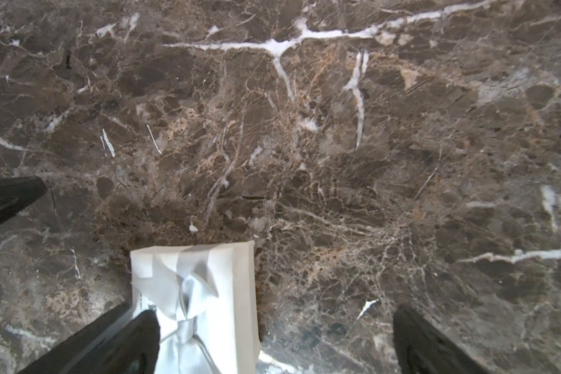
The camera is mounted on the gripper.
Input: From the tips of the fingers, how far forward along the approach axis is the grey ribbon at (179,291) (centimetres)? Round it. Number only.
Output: 4
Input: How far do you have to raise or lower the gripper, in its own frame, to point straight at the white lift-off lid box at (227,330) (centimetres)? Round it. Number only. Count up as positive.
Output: -4
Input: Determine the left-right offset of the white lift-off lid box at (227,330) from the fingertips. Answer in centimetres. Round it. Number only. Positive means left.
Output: +3
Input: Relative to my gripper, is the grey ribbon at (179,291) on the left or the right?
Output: left
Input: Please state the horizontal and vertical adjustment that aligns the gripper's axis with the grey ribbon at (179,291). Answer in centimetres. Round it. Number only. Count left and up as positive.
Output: [+6, -3]
